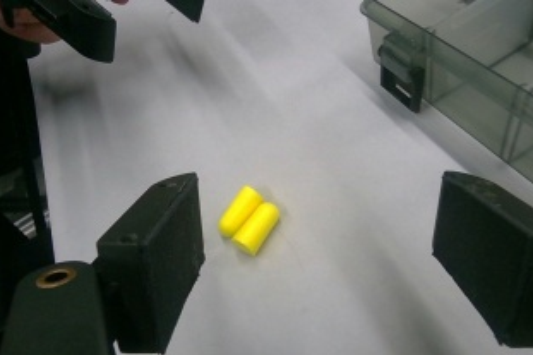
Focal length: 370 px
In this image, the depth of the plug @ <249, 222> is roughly 16.5 cm.
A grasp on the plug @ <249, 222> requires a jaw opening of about 2.2 cm.
